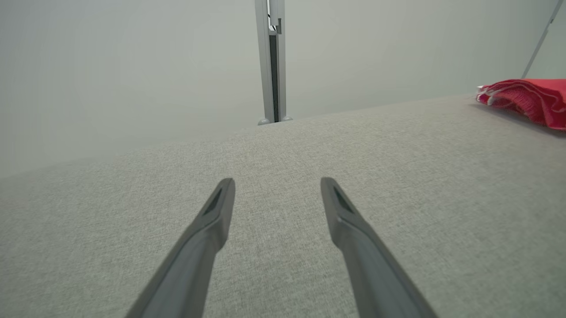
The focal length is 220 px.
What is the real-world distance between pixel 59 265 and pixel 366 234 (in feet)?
0.71

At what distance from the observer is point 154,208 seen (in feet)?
0.64

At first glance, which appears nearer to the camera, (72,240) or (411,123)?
(72,240)

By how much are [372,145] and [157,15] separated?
1.788 feet

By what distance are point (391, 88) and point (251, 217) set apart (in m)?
0.77

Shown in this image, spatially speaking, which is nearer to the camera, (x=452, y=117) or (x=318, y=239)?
(x=318, y=239)

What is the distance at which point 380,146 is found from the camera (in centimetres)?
26.0

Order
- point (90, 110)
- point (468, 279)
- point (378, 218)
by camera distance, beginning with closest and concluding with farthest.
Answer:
point (468, 279), point (378, 218), point (90, 110)

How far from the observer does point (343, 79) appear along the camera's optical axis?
26.70 inches

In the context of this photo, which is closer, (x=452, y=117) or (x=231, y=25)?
(x=452, y=117)

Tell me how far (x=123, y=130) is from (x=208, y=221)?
2.179 feet

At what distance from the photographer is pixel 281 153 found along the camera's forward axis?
263mm

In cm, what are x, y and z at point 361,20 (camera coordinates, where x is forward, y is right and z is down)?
(59.1, 22.0, -41.4)

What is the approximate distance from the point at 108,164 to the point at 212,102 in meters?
0.39

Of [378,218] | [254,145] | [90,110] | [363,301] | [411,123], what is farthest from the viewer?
[90,110]

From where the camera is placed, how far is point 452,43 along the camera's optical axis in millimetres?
699

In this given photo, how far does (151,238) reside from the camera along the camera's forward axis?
16.8 centimetres

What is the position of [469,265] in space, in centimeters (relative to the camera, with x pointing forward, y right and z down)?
(13.7, 12.3, 6.4)

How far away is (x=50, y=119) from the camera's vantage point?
517 mm

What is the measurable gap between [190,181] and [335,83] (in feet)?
1.96

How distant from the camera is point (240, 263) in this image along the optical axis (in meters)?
0.15

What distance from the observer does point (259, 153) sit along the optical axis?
10.46 inches

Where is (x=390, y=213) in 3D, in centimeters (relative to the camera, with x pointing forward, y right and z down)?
(17.4, 8.8, 3.6)
